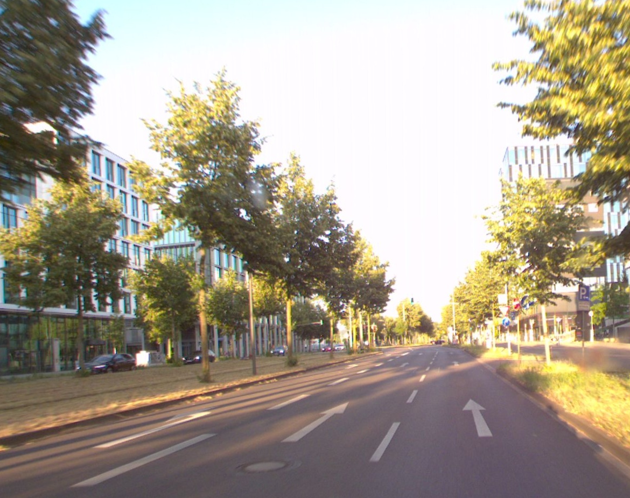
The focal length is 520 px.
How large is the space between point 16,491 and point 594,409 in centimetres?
785

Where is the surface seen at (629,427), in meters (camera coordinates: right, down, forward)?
(4.11, 2.30, 5.93)

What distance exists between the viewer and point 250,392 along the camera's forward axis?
1703 cm

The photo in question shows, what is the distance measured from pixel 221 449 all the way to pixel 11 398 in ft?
50.3

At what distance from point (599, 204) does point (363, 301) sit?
1469 inches

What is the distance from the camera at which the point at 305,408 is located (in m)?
11.9

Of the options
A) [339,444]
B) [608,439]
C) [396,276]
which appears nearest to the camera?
[608,439]

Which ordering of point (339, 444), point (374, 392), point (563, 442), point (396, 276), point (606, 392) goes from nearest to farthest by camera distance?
1. point (563, 442)
2. point (339, 444)
3. point (606, 392)
4. point (374, 392)
5. point (396, 276)

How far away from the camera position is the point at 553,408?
9206 millimetres

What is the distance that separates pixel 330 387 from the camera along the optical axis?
674 inches

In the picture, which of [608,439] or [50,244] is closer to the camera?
[608,439]

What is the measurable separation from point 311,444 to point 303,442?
0.78 feet

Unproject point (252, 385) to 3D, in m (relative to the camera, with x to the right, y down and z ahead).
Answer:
(-2.10, 4.79, 19.27)

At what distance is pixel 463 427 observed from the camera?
8206 mm

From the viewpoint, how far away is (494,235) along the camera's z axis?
55.1 ft

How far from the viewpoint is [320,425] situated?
938 cm

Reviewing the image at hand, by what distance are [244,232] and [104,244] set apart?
13384 millimetres

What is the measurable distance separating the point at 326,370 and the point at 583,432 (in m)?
21.2

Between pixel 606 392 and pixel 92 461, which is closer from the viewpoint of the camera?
pixel 92 461

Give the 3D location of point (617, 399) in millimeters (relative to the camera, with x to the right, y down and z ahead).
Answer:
(5525, 2689, 8407)

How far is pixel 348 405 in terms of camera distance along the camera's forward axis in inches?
475

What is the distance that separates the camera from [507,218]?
1694 centimetres

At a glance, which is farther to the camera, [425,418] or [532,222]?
[532,222]
